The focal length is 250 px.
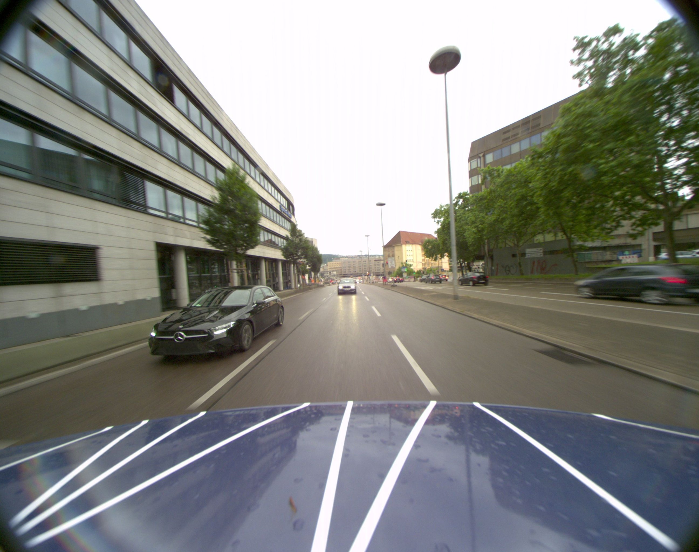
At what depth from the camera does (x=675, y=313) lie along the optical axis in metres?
7.60

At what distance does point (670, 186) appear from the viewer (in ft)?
60.3

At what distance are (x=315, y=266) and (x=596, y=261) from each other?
38156 mm

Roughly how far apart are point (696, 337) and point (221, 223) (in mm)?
16563

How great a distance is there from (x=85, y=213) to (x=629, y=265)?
41.9 metres

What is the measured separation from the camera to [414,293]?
17831 mm

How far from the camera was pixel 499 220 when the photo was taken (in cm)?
3198

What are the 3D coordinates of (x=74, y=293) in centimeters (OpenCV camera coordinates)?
(-1044, 54, 927)

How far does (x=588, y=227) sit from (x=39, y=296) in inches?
1339

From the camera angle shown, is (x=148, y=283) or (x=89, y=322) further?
(x=148, y=283)

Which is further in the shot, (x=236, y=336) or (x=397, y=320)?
(x=397, y=320)

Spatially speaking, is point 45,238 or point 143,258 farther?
point 143,258

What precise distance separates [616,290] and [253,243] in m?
16.8

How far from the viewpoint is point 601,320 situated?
628cm

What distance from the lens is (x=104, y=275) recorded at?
10433 mm

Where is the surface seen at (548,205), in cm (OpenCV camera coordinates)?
(1616, -599, 2009)

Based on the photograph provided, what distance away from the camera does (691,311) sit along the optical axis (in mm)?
7645

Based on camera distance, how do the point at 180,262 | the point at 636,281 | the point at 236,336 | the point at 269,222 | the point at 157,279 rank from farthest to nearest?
1. the point at 269,222
2. the point at 180,262
3. the point at 157,279
4. the point at 636,281
5. the point at 236,336

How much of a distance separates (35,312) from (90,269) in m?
2.28

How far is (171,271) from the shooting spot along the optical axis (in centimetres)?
1618

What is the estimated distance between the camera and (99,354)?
532cm

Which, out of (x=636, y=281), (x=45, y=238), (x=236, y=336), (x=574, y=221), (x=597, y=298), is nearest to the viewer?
(x=236, y=336)

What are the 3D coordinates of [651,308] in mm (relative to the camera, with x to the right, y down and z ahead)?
(10512, 1034, 8588)
